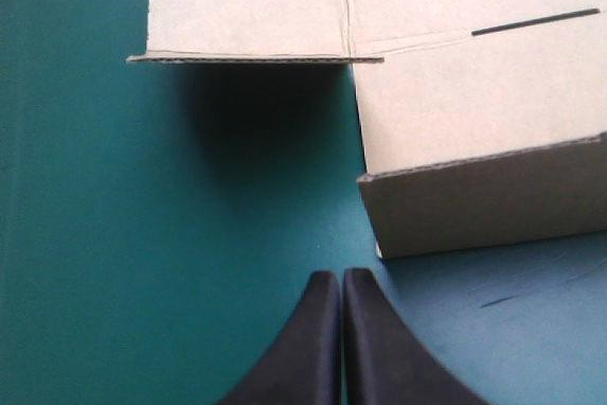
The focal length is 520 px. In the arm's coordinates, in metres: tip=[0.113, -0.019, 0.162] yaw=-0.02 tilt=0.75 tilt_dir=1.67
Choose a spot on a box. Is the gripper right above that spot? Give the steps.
Box: pixel (519, 97)
Spot straight below the gripper: (367, 339)
Gap right in the image ≈ 0.074 m
Gap up in the image ≈ 0.101 m
Image right, in the arm's axes = (cos(yaw), sin(yaw)) = (cos(-0.02), sin(-0.02)) = (1.000, -0.020)
Image up, in the arm's axes = (-sin(yaw), cos(yaw)) = (0.020, 1.000)
Move = gap right × image right + gap up × image up = 0.074 × (1.000, -0.020) + 0.101 × (0.020, 1.000) = (0.076, 0.100) m
New position = tip + move = (0.113, -0.019) + (0.076, 0.100) = (0.189, 0.081) m
Length of the move = √(0.076² + 0.100²) = 0.126 m
Lined up (within 0.02 m)? 0.126 ≥ 0.02, so no
